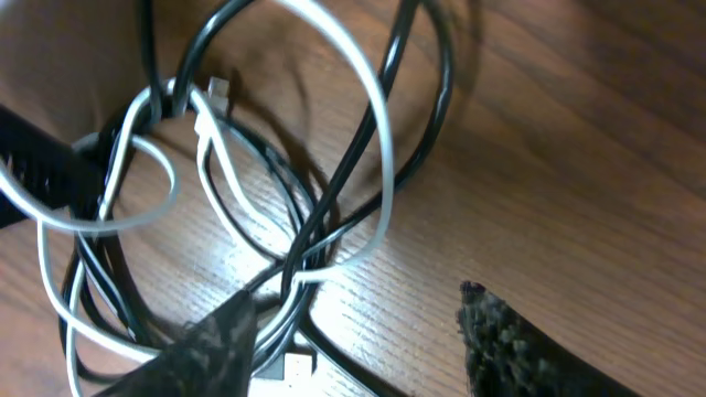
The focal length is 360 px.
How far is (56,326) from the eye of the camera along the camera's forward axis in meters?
0.186

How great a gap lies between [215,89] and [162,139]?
0.035 metres

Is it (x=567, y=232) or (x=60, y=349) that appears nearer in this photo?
(x=567, y=232)

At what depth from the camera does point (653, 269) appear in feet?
0.435

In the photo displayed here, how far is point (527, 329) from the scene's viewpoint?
2.70 inches

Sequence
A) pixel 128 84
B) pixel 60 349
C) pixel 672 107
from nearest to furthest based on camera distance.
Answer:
1. pixel 672 107
2. pixel 128 84
3. pixel 60 349

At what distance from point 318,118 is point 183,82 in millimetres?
58

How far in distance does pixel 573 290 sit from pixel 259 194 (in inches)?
5.25

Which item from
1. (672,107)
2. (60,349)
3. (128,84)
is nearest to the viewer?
(672,107)

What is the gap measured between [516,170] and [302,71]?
94 mm

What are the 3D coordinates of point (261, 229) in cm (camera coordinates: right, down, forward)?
(-3.9, 1.5, 15.9)

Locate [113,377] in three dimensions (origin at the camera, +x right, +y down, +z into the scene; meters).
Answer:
(-0.122, 0.093, 0.182)

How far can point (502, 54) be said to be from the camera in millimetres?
133

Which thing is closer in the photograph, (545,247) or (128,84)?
(545,247)

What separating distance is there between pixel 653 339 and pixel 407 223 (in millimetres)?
103

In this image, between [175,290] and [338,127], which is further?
[175,290]

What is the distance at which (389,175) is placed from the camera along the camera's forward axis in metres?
0.139

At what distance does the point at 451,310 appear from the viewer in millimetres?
148

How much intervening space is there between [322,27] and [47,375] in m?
0.227

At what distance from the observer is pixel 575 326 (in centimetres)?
14.0

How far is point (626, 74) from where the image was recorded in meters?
0.127

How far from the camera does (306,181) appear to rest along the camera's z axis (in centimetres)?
15.2

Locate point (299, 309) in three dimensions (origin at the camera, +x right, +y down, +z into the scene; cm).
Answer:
(-2.2, 4.8, 15.3)
